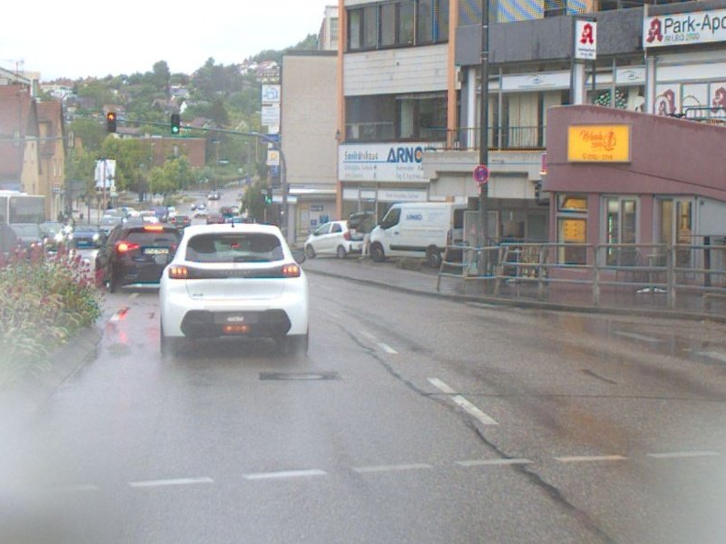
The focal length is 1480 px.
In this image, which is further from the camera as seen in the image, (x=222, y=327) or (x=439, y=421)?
(x=222, y=327)

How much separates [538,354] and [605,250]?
13151mm

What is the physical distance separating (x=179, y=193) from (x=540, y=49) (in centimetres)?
3182

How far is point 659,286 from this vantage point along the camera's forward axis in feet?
79.5

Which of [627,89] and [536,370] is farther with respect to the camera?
[627,89]

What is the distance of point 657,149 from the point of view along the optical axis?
94.2 ft

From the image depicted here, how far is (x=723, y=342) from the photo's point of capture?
19.3 metres

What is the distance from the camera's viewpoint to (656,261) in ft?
94.2

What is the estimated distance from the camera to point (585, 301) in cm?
3047

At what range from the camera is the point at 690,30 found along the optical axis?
41.0 meters

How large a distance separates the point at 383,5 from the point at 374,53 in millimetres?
1998

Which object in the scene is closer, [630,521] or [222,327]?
[630,521]

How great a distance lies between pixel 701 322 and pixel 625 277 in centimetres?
682

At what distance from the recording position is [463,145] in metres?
49.5

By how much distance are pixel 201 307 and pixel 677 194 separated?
14873 millimetres

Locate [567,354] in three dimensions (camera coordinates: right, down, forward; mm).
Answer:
(2396, 920, 17516)

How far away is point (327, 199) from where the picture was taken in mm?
78422

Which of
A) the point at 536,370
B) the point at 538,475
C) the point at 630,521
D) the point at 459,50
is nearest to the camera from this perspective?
the point at 630,521

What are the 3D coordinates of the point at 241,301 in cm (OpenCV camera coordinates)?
(-130, 30, 1591)

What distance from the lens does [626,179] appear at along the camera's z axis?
29369 mm

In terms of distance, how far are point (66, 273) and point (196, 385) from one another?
870cm

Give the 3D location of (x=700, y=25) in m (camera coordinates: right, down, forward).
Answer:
(9.22, -6.43, 40.66)

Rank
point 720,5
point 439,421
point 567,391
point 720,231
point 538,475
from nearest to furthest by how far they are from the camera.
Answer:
1. point 538,475
2. point 439,421
3. point 567,391
4. point 720,231
5. point 720,5
